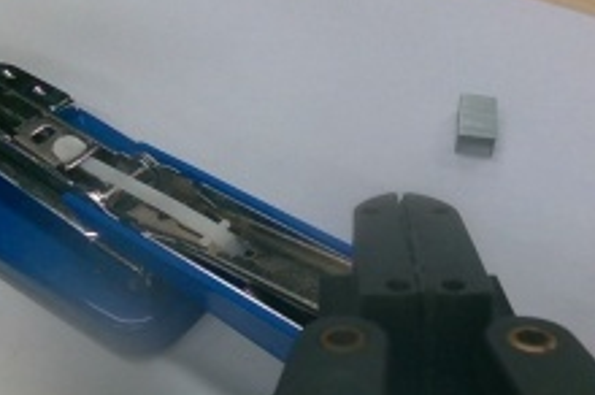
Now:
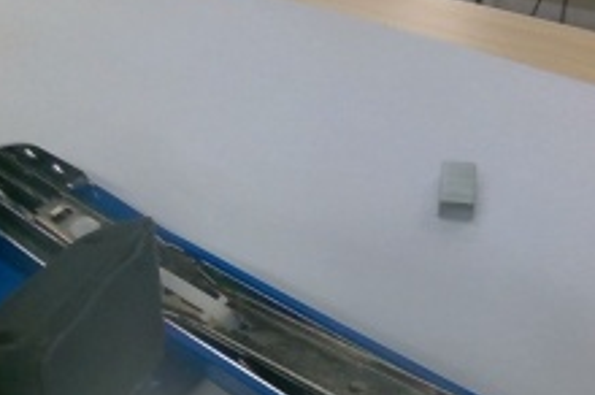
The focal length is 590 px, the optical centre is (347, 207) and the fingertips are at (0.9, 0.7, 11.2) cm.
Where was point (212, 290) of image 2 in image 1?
[213, 214]
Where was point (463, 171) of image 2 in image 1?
[483, 105]
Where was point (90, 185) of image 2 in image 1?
[75, 108]
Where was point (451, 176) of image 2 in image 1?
[470, 109]
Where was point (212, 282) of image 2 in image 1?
[213, 206]
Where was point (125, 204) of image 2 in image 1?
[115, 129]
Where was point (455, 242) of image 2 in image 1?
[475, 178]
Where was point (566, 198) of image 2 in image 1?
[592, 137]
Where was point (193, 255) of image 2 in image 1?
[191, 177]
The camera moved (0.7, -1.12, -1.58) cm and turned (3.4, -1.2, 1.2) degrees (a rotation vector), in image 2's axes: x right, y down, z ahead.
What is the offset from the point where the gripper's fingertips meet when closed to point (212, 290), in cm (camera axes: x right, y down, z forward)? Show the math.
In image 1: (213, 214)
Lens distortion: small
With the camera's turn undone = (213, 214) rotated by (-3.4, 1.2, -1.2) degrees = (226, 252)
Parallax in y = 252 - 290 = -38 px
Pixels from centre = 252 - 207 = 45 px
Depth = (focal length * move down - pixels from centre * move ahead) / parallax = (590 * (-1.12) - 45 * (-1.58)) / (-38) = (-660.8 - (-71.1)) / (-38) = -589.7 / (-38) = 15.5 cm
Right of the camera = (x - centre x) * depth / focal length = (212 - 347) * 15.5 / 590 = -3.5 cm
Down from the camera = (y - centre y) * depth / focal length = (290 - 207) * 15.5 / 590 = 2.2 cm
From the fingertips = (right, down, depth) - fingertips = (-3.5, 2.2, 15.5) - (0.9, 0.7, 11.2) = (-4.4, 1.5, 4.3) cm
Is that point where the fingertips would close? no
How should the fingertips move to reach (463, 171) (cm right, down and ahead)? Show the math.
In image 1: (483, 105)
Lens distortion: small
With the camera's turn undone = (483, 105) rotated by (-3.4, 1.2, -1.2) degrees = (493, 137)
Parallax in y = 137 - 171 = -34 px
Pixels from centre = 137 - 207 = -70 px
Depth = (focal length * move down - pixels from centre * move ahead) / parallax = (590 * (-1.12) - (-70) * (-1.58)) / (-34) = (-660.8 - 110.6) / (-34) = -771.4 / (-34) = 22.7 cm
Right of the camera = (x - centre x) * depth / focal length = (463 - 347) * 22.7 / 590 = 4.5 cm
Down from the camera = (y - centre y) * depth / focal length = (171 - 207) * 22.7 / 590 = -1.4 cm
From the fingertips = (right, down, depth) - fingertips = (4.5, -1.4, 22.7) - (0.9, 0.7, 11.2) = (3.6, -2.1, 11.5) cm
Is that point where the fingertips would close? no
